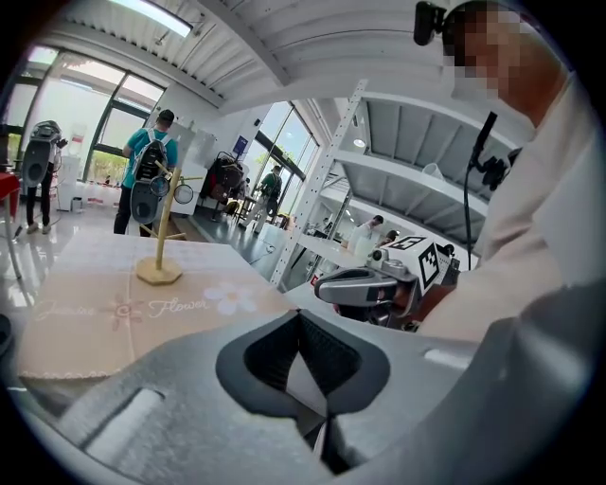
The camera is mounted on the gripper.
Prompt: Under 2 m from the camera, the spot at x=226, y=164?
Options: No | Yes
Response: No

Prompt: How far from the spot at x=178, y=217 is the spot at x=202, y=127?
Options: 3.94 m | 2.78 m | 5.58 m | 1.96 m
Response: 1.96 m

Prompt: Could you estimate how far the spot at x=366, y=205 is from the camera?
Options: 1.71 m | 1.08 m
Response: 1.08 m

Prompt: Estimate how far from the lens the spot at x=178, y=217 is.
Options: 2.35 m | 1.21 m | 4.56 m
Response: 2.35 m

